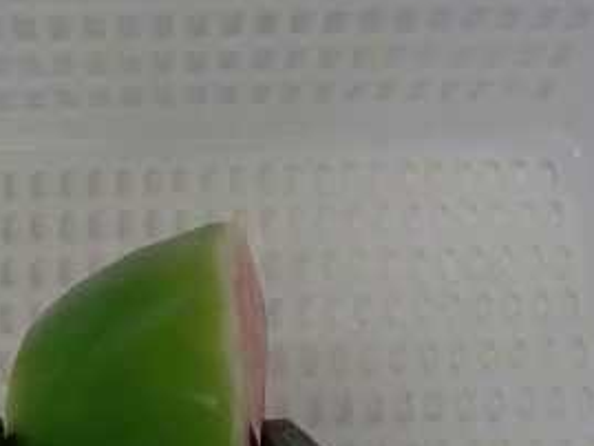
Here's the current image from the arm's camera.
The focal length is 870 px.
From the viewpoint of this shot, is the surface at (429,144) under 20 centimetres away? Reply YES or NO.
NO
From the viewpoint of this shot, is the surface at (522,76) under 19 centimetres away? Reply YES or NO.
NO
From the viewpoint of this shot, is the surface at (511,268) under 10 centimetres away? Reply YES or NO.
NO
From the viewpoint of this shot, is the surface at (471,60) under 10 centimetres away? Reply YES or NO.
NO
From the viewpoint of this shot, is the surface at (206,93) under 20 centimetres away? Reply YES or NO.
NO
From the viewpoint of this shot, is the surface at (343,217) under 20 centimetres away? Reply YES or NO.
NO
